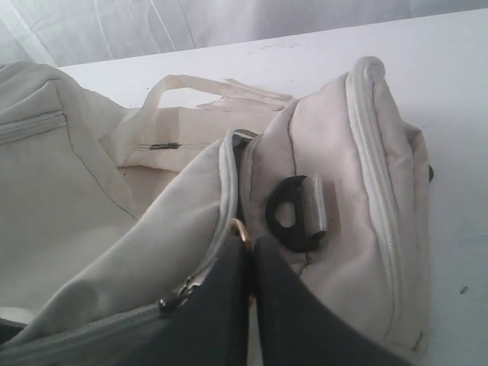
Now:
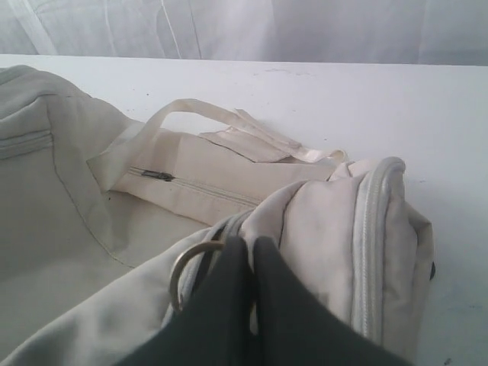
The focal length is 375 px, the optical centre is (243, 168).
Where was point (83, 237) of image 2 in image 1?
[105, 206]
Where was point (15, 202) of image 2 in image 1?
[39, 176]
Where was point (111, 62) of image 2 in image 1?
[110, 64]
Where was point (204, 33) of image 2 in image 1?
[195, 24]
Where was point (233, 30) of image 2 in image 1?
[222, 16]
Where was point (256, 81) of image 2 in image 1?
[250, 58]
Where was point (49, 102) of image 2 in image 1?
[57, 85]
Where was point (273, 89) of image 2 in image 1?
[266, 62]
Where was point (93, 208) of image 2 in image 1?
[111, 180]
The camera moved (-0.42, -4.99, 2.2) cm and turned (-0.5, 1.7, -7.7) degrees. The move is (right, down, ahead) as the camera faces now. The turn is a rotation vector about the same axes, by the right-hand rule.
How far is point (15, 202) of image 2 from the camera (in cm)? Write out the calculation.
In image 1: (39, 176)
Lens distortion: small
With the camera's turn undone = (39, 176) rotated by (0.5, -1.7, 7.7) degrees = (25, 144)
Disparity in y = 144 - 202 = -58 px
Pixels from centre = 144 - 168 = -24 px
Depth = (focal length · move down - pixels from centre · move ahead) / disparity = (375 · (-4.99) - (-24) · 2.2) / (-58) = (-1871.25 - (-52.8)) / (-58) = -1818.45 / (-58) = 31.4 cm
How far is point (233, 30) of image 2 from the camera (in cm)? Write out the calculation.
In image 1: (222, 16)
Lens distortion: small
With the camera's turn undone = (222, 16) rotated by (0.5, -1.7, 7.7) degrees = (232, 10)
Disparity in y = 10 - 30 = -20 px
Pixels from centre = 10 - 168 = -158 px
Depth = (focal length · move down - pixels from centre · move ahead) / disparity = (375 · (-4.99) - (-158) · 2.2) / (-20) = (-1871.25 - (-347.6)) / (-20) = -1523.65 / (-20) = 76.2 cm
